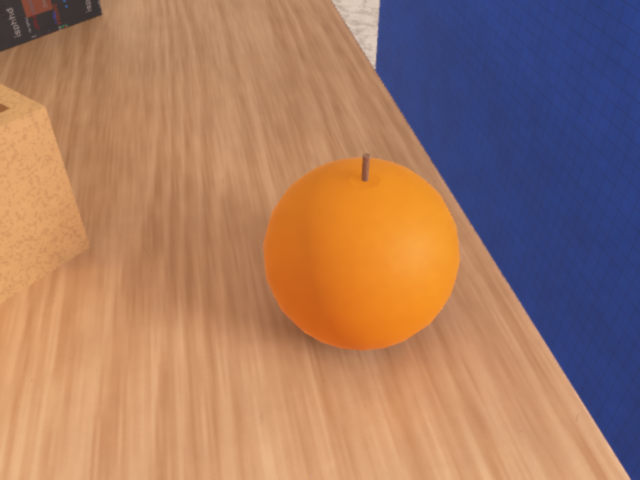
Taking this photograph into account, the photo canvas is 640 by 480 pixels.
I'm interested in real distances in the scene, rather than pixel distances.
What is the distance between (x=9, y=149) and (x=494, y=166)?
667mm

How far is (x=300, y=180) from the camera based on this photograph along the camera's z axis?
0.764ft

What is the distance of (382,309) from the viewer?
21.1cm

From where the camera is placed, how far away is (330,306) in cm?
21.2

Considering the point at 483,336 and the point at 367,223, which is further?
the point at 483,336

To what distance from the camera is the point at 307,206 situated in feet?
0.712

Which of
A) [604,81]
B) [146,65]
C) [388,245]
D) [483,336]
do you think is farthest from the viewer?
[604,81]

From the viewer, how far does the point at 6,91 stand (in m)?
0.258

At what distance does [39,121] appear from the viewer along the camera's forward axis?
0.249 metres

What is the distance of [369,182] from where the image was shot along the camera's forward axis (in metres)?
0.219

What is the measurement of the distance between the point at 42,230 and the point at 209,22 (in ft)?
0.963

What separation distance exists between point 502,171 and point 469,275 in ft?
1.776

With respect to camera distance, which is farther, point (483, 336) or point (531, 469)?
point (483, 336)

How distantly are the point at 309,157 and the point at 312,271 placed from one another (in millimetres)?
157

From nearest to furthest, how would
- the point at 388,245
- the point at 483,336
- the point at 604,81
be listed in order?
1. the point at 388,245
2. the point at 483,336
3. the point at 604,81

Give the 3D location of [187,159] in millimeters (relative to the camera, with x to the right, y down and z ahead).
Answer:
(-76, -46, 354)

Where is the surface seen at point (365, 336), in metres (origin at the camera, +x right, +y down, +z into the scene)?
(0.016, 0.034, 0.218)

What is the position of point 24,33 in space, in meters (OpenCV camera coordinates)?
(-0.224, -0.157, 0.471)

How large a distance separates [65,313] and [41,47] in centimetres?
28.9

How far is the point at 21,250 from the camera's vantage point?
0.875 feet

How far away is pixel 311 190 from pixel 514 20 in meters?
0.586

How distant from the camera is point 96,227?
308mm

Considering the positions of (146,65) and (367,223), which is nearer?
(367,223)
